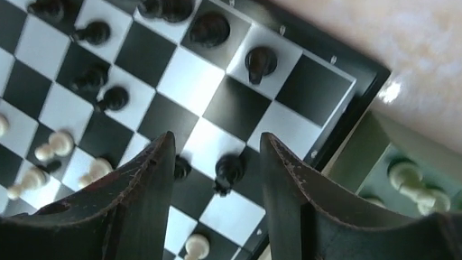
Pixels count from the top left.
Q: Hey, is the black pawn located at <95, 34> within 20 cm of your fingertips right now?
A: yep
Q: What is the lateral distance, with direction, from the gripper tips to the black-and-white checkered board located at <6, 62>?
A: left by 5.6 in
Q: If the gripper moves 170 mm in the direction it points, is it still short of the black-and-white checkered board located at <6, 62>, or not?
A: nope
